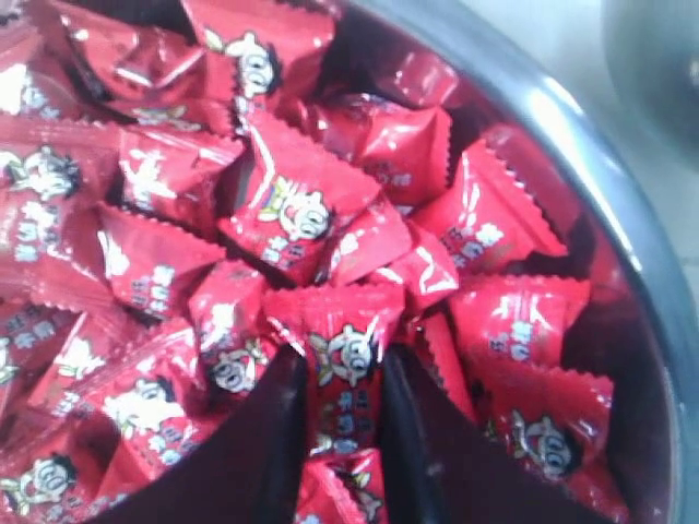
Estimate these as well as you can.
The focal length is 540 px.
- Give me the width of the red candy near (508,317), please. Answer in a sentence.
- A gripper closing on the red candy near (508,317) needs an opening of about 25 mm.
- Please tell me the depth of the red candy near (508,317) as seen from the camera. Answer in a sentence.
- In camera coordinates, the red candy near (508,317) has a depth of 118 mm.
